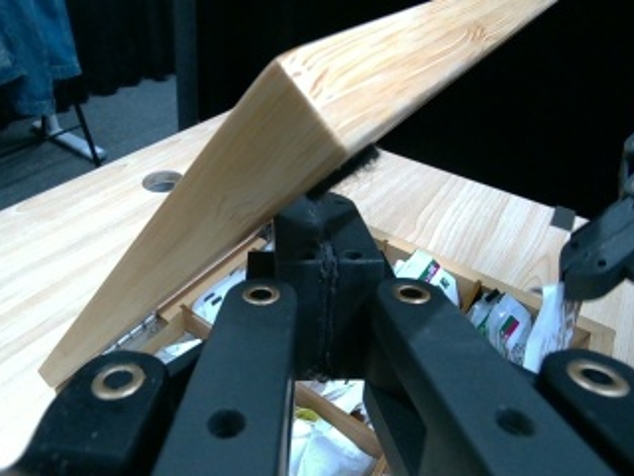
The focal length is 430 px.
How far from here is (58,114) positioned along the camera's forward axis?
2.018m

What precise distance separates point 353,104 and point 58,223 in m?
0.447

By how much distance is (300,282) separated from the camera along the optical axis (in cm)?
8.6

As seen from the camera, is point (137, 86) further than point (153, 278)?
Yes

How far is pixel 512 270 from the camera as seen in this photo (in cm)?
42.7

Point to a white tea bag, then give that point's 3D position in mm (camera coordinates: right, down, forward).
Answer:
(553,332), at (92, 37, 176)

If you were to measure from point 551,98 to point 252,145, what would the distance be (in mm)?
809

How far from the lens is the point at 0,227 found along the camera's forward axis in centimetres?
40.6

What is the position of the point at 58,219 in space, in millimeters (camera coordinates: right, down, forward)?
(-269, -20, 424)

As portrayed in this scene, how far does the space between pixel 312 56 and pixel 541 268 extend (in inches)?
16.89

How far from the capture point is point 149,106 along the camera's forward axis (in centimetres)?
229.8

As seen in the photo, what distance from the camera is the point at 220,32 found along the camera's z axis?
43.80 inches

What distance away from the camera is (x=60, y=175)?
168.2 centimetres

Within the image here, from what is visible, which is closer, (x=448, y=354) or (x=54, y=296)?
(x=448, y=354)

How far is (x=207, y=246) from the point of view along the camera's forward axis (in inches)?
3.41

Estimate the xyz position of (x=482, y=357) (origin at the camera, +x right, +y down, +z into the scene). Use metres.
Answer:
(0.024, 0.017, 0.065)

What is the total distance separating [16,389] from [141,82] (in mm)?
2671

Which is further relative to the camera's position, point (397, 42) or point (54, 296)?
point (54, 296)

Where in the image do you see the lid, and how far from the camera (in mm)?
(256,169), 71 mm
